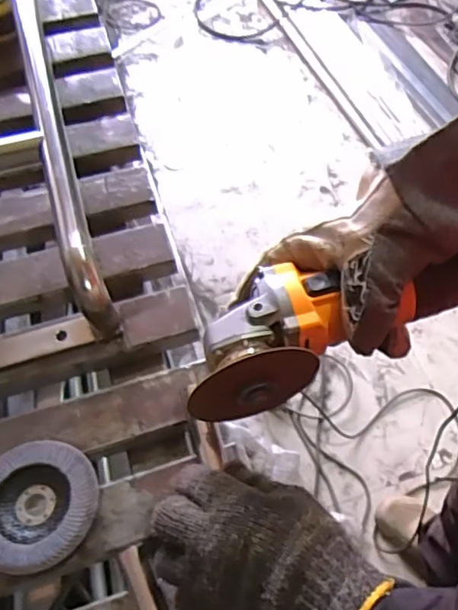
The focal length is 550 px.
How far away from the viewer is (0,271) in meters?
0.519

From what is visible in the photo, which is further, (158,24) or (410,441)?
(158,24)

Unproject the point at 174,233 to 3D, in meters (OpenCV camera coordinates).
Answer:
(-0.142, -0.192, 1.504)

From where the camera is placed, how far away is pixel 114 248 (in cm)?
52.8

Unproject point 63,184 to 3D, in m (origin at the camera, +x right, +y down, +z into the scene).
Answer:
(-0.132, -0.098, 0.461)

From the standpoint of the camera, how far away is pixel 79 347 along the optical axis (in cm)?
47.7

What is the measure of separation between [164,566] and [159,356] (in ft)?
0.616

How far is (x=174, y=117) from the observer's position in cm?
173.4

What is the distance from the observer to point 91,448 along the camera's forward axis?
44.0 cm

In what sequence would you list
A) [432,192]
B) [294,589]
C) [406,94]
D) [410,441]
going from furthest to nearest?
[406,94] → [410,441] → [432,192] → [294,589]

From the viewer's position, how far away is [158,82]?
1789 mm

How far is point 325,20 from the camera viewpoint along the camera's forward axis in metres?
1.856

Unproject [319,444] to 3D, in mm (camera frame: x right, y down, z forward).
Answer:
(207, 316, 1234)

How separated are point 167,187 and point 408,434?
92.4 cm

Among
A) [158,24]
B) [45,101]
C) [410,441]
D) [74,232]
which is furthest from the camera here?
[158,24]

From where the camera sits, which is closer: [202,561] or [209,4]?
[202,561]

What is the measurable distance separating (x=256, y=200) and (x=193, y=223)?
0.191m

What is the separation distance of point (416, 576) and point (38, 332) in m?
0.964

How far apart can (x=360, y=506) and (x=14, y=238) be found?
0.935 meters

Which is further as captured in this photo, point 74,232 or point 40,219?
point 40,219

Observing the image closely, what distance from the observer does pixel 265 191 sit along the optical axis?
62.03 inches

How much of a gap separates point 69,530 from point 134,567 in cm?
5.4

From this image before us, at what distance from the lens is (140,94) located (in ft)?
5.786
